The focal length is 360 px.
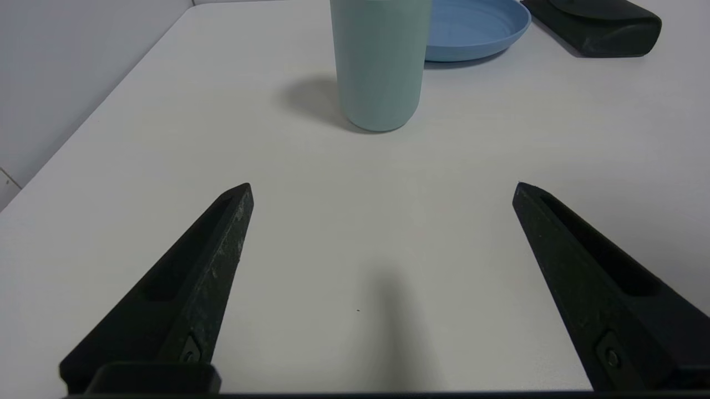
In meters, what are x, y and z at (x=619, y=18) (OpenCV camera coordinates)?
(0.269, -0.186, 0.359)

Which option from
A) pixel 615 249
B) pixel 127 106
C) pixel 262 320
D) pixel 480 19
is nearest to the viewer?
pixel 615 249

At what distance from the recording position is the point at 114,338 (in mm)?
65

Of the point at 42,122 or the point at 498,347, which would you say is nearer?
the point at 498,347

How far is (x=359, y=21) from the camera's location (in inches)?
8.98

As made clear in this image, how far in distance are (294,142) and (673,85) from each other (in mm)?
355

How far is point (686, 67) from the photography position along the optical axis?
356 mm

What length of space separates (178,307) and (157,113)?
0.318m

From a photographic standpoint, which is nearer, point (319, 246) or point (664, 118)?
point (319, 246)

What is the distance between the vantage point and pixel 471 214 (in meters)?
0.230

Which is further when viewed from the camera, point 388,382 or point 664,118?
point 664,118

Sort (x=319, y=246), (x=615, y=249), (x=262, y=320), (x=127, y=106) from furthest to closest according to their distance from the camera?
(x=127, y=106)
(x=319, y=246)
(x=262, y=320)
(x=615, y=249)

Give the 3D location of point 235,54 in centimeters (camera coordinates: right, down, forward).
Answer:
(-13.9, -17.3, 41.7)

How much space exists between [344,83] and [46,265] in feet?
0.751

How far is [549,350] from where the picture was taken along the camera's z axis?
168 millimetres

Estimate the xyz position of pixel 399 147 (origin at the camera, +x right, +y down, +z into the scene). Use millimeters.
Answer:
(35, -43, 282)

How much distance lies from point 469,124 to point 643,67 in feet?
0.706

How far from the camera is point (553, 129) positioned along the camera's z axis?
291 millimetres

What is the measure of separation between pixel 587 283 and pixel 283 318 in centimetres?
14.2

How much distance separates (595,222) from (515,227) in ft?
0.167

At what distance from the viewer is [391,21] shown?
0.735 feet

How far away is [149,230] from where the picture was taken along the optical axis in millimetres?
232

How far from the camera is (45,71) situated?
300mm
